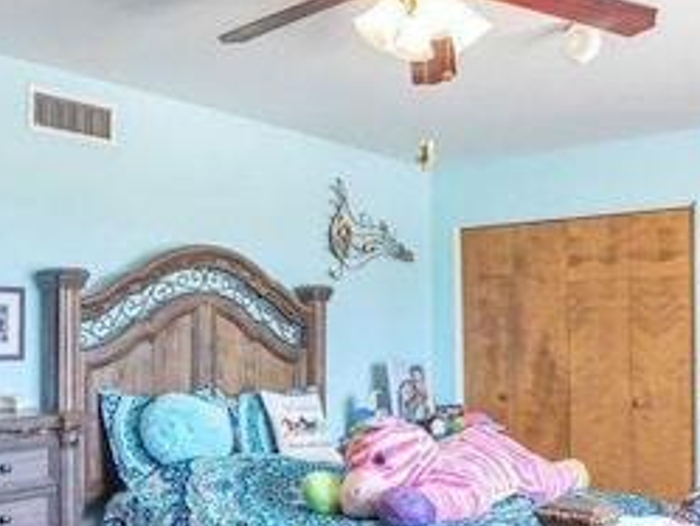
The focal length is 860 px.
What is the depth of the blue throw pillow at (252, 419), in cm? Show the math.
Endpoints: (245, 392), (257, 454)
Actual size ≈ 29.5 cm
Size in the image = √((257 - 245)² + (454 - 392)²) = 63 px
Depth = focal length × actual size / size in the image = 860 × 29.5 / 63 = 402.7 cm
